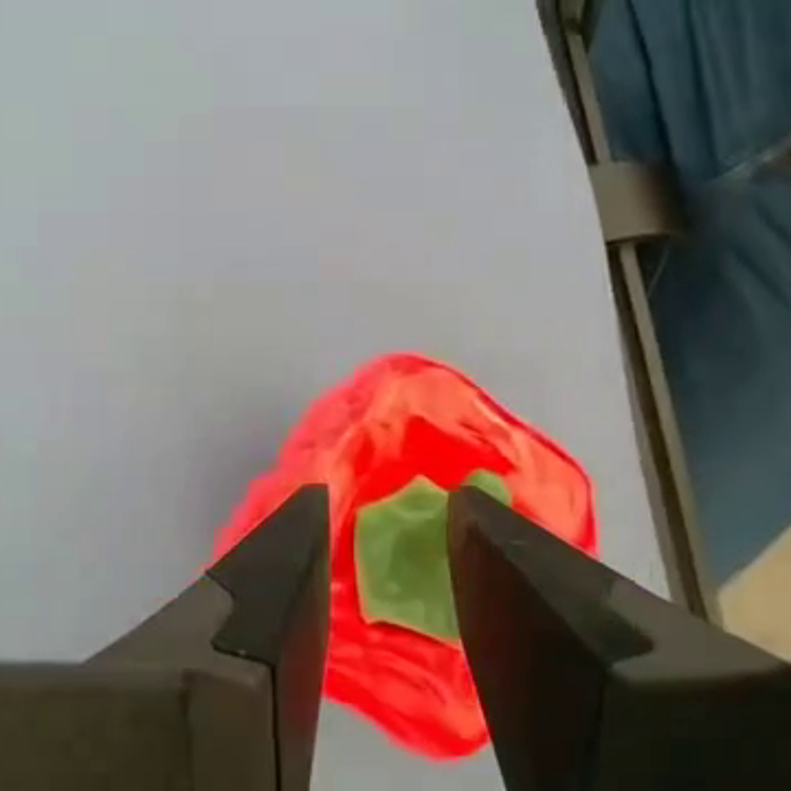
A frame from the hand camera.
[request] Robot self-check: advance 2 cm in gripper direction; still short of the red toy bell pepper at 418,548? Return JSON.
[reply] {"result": false}
